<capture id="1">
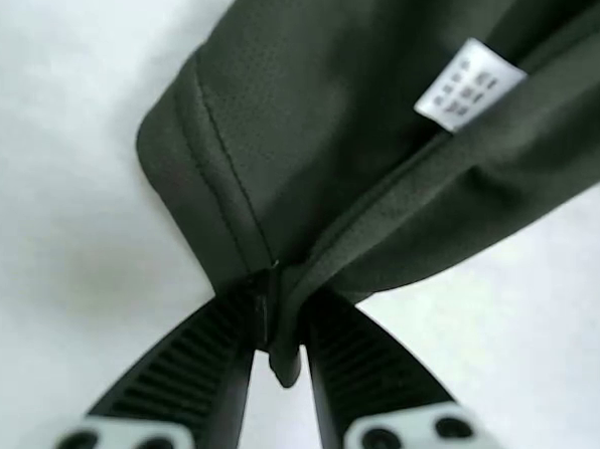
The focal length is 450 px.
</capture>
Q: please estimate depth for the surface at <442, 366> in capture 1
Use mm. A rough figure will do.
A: 146 mm
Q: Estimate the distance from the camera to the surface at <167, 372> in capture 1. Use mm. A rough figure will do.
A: 91 mm
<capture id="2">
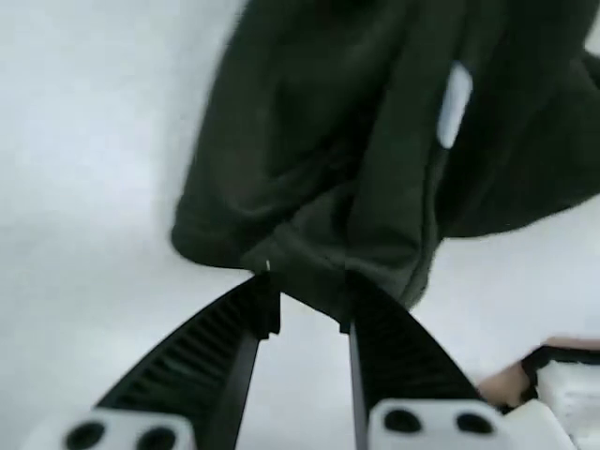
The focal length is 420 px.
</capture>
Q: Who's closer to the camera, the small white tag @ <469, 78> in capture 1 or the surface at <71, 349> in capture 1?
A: the small white tag @ <469, 78> in capture 1
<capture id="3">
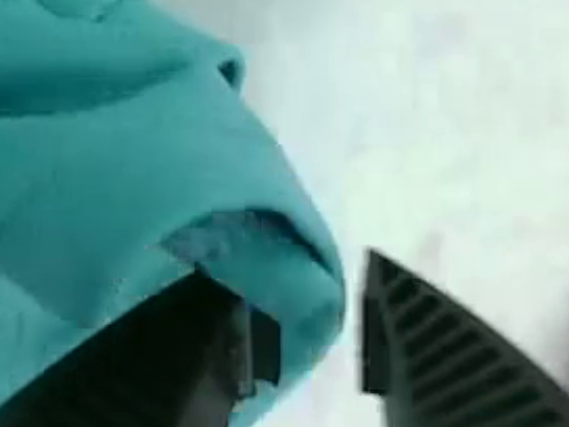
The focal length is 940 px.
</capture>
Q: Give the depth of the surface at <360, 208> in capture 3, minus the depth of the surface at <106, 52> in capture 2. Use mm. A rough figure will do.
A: 36 mm
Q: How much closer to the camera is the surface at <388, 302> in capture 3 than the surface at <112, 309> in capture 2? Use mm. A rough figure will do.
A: 57 mm
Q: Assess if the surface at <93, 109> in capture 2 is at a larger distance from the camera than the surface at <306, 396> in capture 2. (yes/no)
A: no
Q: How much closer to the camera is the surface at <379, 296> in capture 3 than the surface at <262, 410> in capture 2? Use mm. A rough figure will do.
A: 94 mm
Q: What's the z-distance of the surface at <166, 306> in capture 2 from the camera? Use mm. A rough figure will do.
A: 180 mm
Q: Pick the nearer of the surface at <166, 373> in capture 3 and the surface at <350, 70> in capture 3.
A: the surface at <166, 373> in capture 3
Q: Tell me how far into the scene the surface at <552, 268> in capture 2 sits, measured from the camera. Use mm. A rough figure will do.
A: 189 mm
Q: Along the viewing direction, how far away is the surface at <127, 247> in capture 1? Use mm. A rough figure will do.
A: 126 mm
